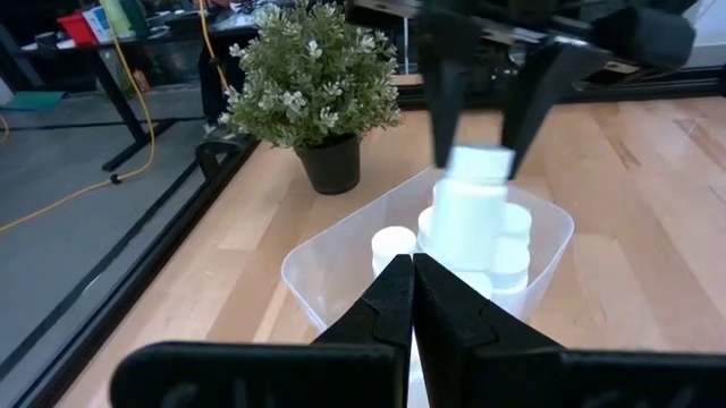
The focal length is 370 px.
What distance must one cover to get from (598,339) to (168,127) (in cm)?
310.5

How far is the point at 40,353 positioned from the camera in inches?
52.21

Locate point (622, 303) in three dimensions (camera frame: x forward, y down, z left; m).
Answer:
(0.301, 0.079, -0.212)

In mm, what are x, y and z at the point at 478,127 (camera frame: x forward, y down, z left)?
(561, -123, -171)

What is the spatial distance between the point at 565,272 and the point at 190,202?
43.2 cm

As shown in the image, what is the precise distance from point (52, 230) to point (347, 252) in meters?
2.289

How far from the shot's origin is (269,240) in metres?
0.419

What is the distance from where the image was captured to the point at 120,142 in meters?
2.702

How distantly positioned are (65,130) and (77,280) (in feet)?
6.964

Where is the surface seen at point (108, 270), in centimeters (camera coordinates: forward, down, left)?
(162.5, 28.0, 115.4)

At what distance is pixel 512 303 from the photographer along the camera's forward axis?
0.267 m

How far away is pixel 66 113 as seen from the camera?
10.933ft

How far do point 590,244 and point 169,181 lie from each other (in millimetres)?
2271

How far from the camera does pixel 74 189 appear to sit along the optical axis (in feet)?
7.328

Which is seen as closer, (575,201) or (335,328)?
(335,328)

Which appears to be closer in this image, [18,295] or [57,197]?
[18,295]

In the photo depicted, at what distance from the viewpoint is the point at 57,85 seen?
3491 millimetres

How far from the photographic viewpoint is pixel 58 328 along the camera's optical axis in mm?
1406

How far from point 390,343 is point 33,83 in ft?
15.875

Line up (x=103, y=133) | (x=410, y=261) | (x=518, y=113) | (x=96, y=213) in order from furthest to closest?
(x=103, y=133), (x=96, y=213), (x=518, y=113), (x=410, y=261)

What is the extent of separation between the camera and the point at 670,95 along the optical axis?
0.550 meters

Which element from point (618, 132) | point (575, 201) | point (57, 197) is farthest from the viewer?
point (57, 197)

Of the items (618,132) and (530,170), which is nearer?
(530,170)
